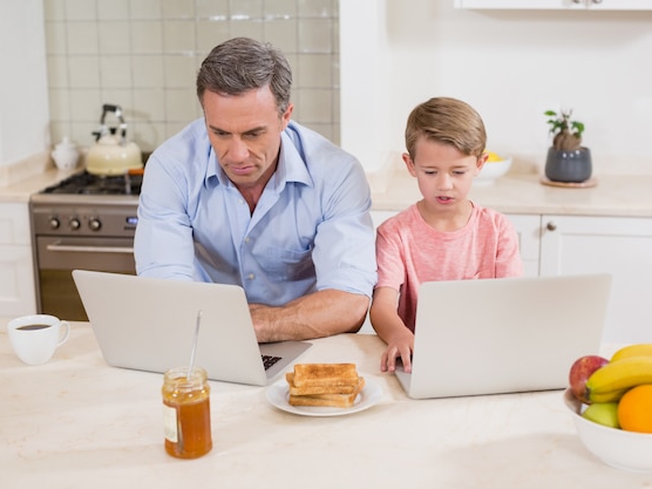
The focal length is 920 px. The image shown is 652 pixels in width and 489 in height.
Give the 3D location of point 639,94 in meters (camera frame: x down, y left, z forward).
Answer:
(-0.62, -1.29, 3.80)

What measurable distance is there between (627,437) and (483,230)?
934mm

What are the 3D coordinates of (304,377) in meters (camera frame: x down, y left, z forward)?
(0.23, 0.04, 1.62)

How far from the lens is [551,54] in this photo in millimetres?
3807

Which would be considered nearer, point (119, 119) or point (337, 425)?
point (337, 425)

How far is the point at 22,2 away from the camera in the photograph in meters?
3.81

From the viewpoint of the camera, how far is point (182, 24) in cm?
394

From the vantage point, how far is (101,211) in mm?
3465

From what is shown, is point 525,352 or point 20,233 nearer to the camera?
point 525,352

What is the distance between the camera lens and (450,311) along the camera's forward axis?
1.58 meters

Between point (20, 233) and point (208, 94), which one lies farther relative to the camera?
point (20, 233)

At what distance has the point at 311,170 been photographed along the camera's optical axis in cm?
231

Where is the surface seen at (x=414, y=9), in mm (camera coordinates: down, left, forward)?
(-970, -366, 3821)

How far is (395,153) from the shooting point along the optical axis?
397cm

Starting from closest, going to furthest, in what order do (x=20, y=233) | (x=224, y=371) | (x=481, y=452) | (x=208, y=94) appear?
(x=481, y=452) < (x=224, y=371) < (x=208, y=94) < (x=20, y=233)

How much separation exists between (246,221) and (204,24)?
183 centimetres

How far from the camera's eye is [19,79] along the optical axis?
12.5 feet

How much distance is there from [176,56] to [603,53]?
1.79m

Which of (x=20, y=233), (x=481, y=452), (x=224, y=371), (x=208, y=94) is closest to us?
(x=481, y=452)

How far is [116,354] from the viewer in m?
1.82

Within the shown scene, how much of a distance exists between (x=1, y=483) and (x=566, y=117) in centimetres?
278

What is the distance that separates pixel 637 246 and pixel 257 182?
63.0 inches

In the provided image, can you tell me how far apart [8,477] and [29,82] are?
282cm
